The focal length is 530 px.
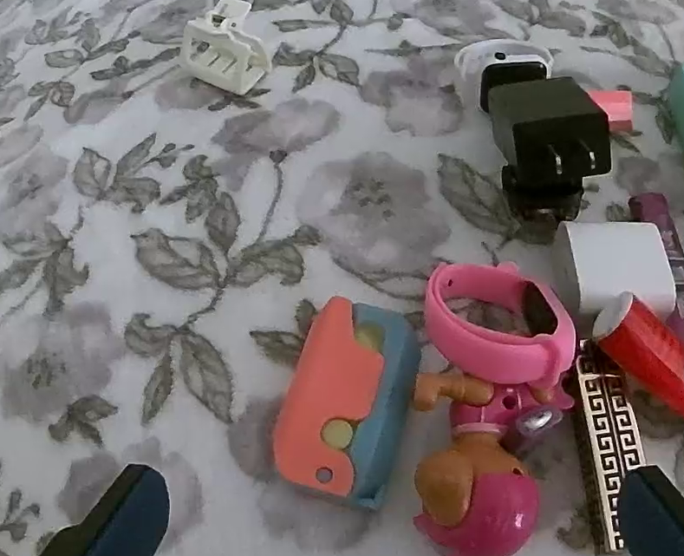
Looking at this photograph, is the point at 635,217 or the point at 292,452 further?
the point at 635,217

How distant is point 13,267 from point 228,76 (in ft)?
0.55

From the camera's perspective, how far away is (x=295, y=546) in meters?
0.17

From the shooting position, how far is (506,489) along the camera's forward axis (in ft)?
0.47

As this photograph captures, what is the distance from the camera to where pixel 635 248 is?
0.621ft

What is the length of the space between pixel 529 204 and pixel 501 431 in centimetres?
9.3

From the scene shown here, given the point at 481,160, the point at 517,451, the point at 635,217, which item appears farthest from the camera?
the point at 481,160

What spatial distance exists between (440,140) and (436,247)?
0.07 m

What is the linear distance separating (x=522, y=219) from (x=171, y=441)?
0.553ft

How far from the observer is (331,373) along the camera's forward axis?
18.3cm

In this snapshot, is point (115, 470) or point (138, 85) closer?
point (115, 470)

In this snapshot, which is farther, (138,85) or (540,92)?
(138,85)

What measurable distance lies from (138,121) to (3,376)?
6.78 inches

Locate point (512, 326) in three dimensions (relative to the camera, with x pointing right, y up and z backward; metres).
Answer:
(0.068, -0.019, -0.206)

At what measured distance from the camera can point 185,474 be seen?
0.617ft

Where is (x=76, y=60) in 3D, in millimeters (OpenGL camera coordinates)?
(-218, 179, -371)

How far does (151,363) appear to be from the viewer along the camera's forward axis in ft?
0.71

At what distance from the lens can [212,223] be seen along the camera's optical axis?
9.94 inches

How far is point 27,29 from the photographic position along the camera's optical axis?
1.427ft

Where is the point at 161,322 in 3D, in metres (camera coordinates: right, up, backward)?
(-0.080, -0.018, -0.225)

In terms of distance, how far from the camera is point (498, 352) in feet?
0.53

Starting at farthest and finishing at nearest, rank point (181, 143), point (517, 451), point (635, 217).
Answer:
1. point (181, 143)
2. point (635, 217)
3. point (517, 451)

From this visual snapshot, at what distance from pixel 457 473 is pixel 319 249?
0.12m
